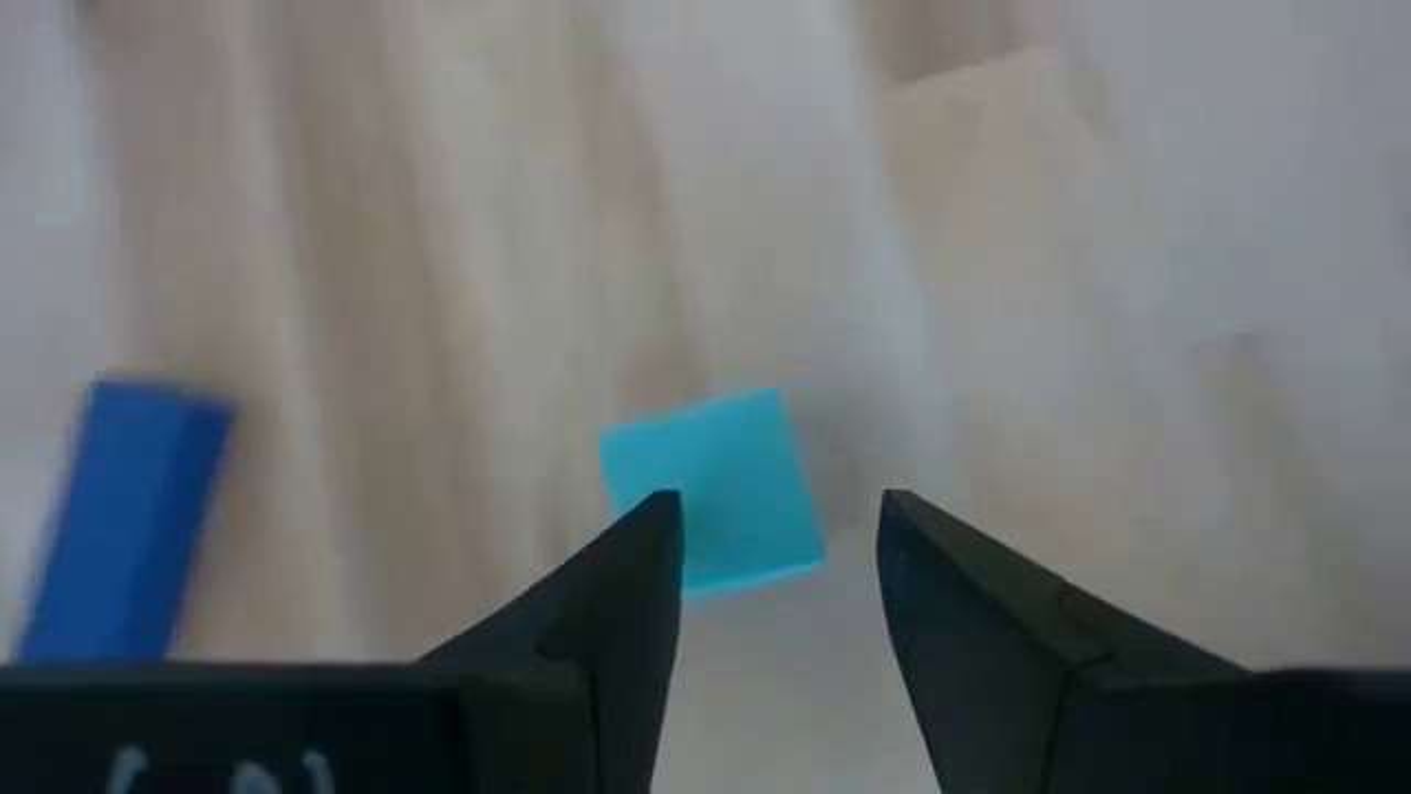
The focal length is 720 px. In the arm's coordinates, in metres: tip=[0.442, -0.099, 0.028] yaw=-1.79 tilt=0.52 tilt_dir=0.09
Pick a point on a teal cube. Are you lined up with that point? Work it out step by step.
Teal cube: pixel (717, 490)
Spot straight below the gripper: (787, 523)
Error right in the image ≈ -0.012 m
Error up in the image ≈ 0.006 m
Image right, in the arm's axes = (cos(yaw), sin(yaw)) = (cos(-1.79), sin(-1.79)) = (-0.217, -0.976)
Image up, in the arm's axes = (-sin(yaw), cos(yaw)) = (0.976, -0.217)
Move = error right × image right + error up × image up = -0.012 × (-0.217, -0.976) + 0.006 × (0.976, -0.217) = (0.008, 0.010) m
New position = tip + move = (0.442, -0.099) + (0.008, 0.010) = (0.450, -0.089) m
Distance to move = √(0.008² + 0.010²) = 0.013 m
Lined up (within 0.02 m)? 0.013 < 0.02, so yes
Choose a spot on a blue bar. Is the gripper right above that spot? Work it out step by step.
Blue bar: pixel (131, 519)
Spot straight below the gripper: (787, 523)
Error right in the image ≈ -0.137 m
Error up in the image ≈ -0.001 m
Image right, in the arm's axes = (cos(yaw), sin(yaw)) = (cos(-1.79), sin(-1.79)) = (-0.217, -0.976)
Image up, in the arm's axes = (-sin(yaw), cos(yaw)) = (0.976, -0.217)
Move = error right × image right + error up × image up = -0.137 × (-0.217, -0.976) + (-0.001) × (0.976, -0.217) = (0.029, 0.134) m
New position = tip + move = (0.442, -0.099) + (0.029, 0.134) = (0.471, 0.035) m
Distance to move = √(0.029² + 0.134²) = 0.137 m
Lined up (within 0.02 m)? 0.137 ≥ 0.02, so no
